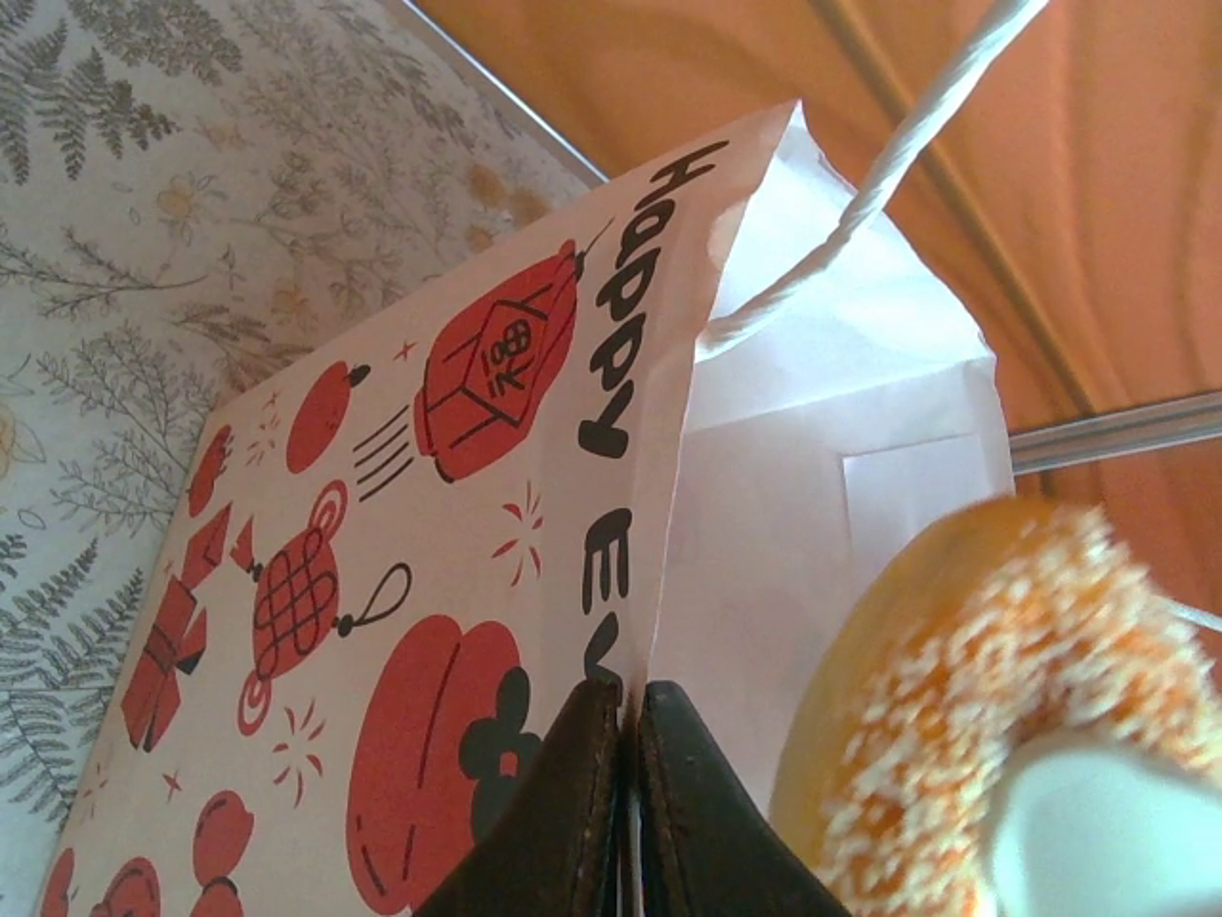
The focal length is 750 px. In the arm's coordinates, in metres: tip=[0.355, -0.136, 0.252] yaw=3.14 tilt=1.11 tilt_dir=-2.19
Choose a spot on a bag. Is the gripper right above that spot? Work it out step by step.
Bag: pixel (417, 543)
Spot straight below the gripper: (70, 726)
Gap right in the picture ≈ 0.008 m
Gap up in the picture ≈ 0.034 m
Picture right, in the arm's axes = (cos(yaw), sin(yaw)) = (cos(3.14), sin(3.14)) = (-1.000, 0.002)
Picture up, in the arm's axes = (-sin(yaw), cos(yaw)) = (-0.002, -1.000)
Move = gap right * picture right + gap up * picture up = 0.008 * (-1.000, 0.002) + 0.034 * (-0.002, -1.000) = (-0.008, -0.034) m
New position = tip + move = (0.355, -0.136) + (-0.008, -0.034) = (0.347, -0.170) m
Length of the move = sqrt((-0.008)^2 + (-0.034)^2) = 0.035 m
Lined up (within 0.02 m)? 0.035 >= 0.02, so no
